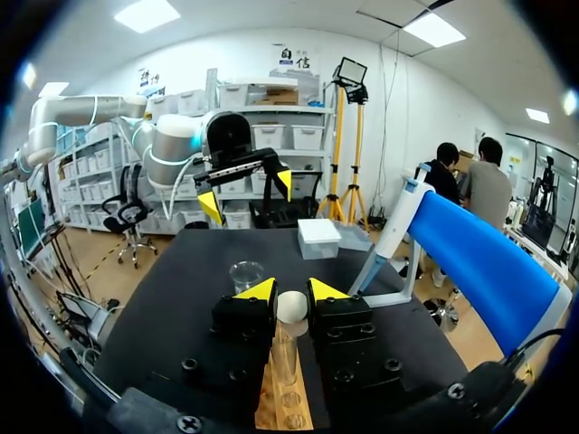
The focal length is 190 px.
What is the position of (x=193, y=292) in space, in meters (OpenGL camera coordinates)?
(-0.231, -0.186, -0.370)

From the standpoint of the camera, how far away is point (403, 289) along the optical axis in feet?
1.148

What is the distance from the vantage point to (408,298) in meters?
0.342

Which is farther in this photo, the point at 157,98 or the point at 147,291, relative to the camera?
the point at 157,98

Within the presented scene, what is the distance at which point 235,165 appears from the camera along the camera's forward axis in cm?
27.6

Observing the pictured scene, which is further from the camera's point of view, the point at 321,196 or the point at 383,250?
the point at 321,196

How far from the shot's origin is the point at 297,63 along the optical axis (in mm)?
1776

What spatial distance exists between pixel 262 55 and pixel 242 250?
2.309m

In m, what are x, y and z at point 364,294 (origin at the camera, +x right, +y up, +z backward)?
(0.160, -0.186, -0.384)

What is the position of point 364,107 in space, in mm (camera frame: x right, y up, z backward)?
(887, 1319, -2020)

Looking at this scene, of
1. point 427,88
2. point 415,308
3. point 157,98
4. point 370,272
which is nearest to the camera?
point 370,272

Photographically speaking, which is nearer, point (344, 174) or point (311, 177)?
point (311, 177)

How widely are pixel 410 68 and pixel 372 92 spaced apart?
0.935 m

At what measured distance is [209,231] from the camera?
2.119ft

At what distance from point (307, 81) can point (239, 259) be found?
85.91 inches

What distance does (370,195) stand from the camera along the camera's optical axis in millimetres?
2464

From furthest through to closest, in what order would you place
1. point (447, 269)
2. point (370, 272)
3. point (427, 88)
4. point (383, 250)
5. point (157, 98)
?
point (427, 88) → point (157, 98) → point (370, 272) → point (383, 250) → point (447, 269)

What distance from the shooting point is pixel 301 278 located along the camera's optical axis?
0.445m

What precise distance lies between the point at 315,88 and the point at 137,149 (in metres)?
2.109

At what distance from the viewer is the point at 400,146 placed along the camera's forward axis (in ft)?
7.349

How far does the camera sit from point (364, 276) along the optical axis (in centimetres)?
28.9

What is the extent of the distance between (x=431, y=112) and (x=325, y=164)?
2044 mm

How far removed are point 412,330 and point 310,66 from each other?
250.7 centimetres
